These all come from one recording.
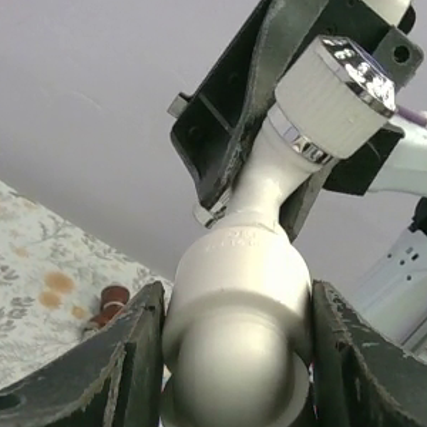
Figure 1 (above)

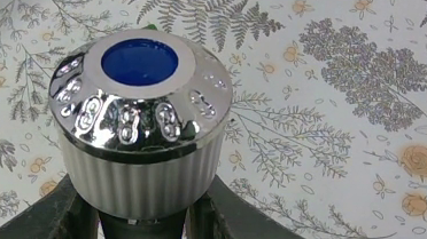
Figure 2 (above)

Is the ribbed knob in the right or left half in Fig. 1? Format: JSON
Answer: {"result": "right"}
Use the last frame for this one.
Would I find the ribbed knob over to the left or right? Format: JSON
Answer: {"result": "left"}
